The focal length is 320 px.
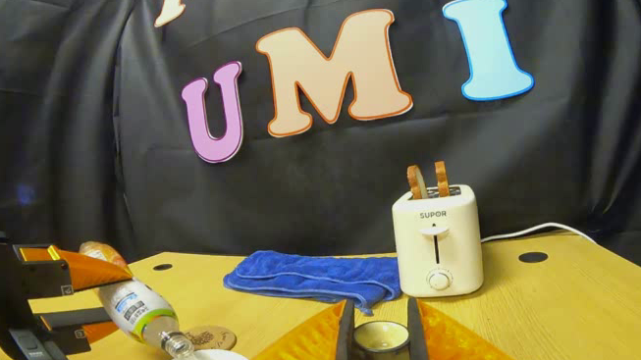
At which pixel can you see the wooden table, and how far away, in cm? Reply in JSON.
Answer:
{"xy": [599, 336], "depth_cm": 19.2}

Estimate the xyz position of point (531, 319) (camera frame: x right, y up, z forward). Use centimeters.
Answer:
(24.6, -20.2, 28.6)

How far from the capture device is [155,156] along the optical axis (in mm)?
1033

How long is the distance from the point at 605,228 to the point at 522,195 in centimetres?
22.9

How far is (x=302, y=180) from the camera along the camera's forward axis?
2.736ft

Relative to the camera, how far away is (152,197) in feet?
3.44

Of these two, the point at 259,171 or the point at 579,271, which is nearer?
the point at 579,271

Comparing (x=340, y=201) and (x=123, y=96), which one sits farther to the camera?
(x=123, y=96)

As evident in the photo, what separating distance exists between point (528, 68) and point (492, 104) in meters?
0.14

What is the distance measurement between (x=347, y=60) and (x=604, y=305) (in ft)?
2.63

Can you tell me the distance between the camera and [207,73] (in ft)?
3.09

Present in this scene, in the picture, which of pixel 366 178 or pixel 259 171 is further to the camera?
pixel 259 171

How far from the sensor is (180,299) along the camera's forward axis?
21.69 inches

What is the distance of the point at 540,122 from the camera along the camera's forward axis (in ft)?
1.76

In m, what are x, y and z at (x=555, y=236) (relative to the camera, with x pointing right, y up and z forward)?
(0.501, -0.151, 0.534)

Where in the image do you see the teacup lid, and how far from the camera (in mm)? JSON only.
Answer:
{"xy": [381, 338], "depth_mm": 122}

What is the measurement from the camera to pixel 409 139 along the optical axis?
2.349ft

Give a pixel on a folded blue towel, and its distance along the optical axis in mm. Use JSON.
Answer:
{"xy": [310, 278], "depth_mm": 534}

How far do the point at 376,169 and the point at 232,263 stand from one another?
0.47 m

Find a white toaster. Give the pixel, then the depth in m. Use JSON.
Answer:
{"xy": [437, 253], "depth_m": 0.405}

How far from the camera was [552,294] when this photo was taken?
1.055 feet
